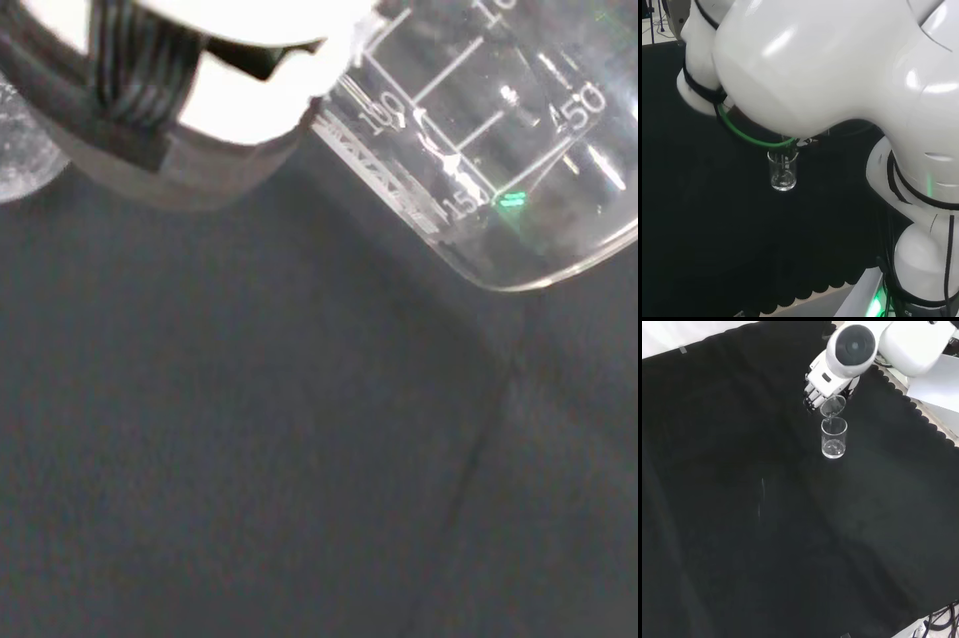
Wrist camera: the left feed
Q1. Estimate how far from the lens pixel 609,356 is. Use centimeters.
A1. Measured from the camera, pixel 609,356 is 36.7cm away.

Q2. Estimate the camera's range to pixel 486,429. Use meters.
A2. The camera sees pixel 486,429 at a depth of 0.322m.

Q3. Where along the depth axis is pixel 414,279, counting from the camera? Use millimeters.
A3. The range from the camera to pixel 414,279 is 317mm.

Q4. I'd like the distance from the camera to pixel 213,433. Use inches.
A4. Along the camera's viewing axis, pixel 213,433 is 10.4in out.

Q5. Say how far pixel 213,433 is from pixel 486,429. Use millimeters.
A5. From pixel 213,433 to pixel 486,429 it is 117mm.

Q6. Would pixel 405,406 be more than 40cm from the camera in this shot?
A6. No.

